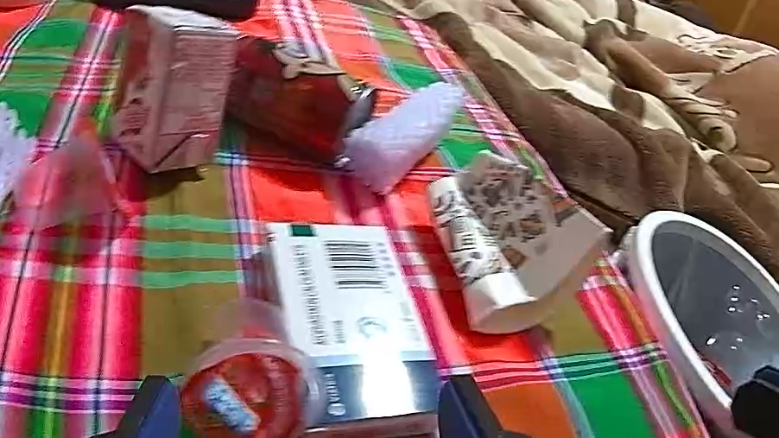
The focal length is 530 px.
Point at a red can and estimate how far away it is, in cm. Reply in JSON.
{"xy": [296, 98], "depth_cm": 27.4}
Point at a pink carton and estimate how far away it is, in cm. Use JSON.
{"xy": [175, 93], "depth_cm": 22.4}
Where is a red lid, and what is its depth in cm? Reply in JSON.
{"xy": [246, 403], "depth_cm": 16.1}
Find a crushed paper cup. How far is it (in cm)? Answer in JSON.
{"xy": [509, 239], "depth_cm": 26.0}
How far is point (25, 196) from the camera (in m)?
0.222
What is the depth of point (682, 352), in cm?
25.1
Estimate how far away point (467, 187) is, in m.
0.275
